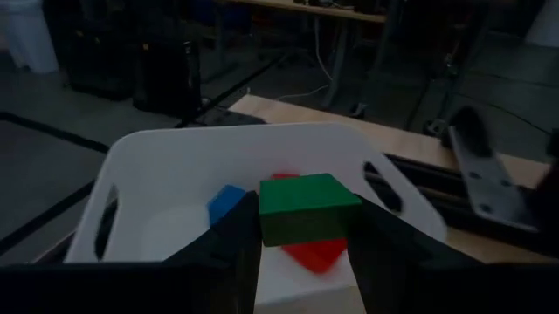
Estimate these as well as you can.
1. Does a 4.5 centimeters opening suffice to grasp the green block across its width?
Yep
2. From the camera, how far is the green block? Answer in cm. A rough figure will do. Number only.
9
